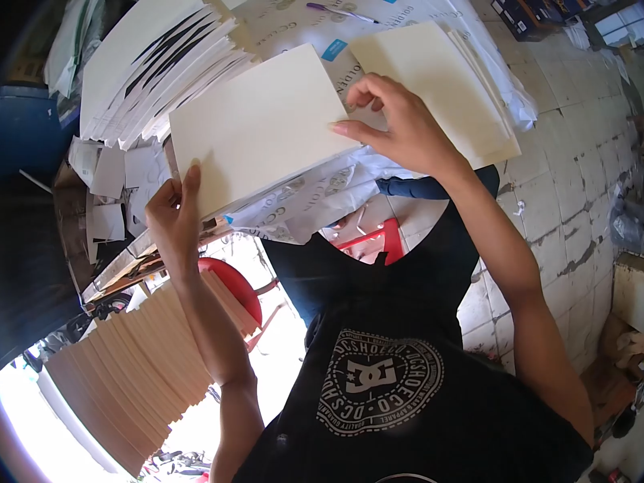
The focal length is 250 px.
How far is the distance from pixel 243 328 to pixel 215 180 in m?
0.439

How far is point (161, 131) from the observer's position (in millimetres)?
339

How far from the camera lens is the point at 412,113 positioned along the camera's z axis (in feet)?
0.650

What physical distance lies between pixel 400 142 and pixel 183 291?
0.286 m

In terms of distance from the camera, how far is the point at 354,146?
245 mm

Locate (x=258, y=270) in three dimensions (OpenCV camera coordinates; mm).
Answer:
(-299, 132, 1122)

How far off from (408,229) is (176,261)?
0.931m

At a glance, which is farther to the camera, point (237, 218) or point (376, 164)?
point (237, 218)

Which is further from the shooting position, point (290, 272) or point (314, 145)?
point (290, 272)

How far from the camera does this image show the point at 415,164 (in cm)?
21.7

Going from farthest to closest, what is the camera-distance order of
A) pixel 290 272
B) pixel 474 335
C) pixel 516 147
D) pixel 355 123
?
pixel 474 335 → pixel 290 272 → pixel 516 147 → pixel 355 123

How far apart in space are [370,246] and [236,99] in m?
0.863

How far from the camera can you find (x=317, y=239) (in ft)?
1.833

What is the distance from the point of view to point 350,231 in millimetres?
1028

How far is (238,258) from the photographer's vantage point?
114.7cm

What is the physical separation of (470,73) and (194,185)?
428 millimetres

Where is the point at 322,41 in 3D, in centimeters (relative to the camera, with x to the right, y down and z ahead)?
(-0.9, -34.3, 32.1)

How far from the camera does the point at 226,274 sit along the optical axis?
0.637 metres

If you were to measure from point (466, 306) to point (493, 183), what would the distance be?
2.615 ft

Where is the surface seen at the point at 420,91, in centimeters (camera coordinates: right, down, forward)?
(13.7, -21.7, 28.7)

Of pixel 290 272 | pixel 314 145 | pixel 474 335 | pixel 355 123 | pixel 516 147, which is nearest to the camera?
pixel 355 123

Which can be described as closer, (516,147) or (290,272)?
(516,147)

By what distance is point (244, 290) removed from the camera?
0.644 meters
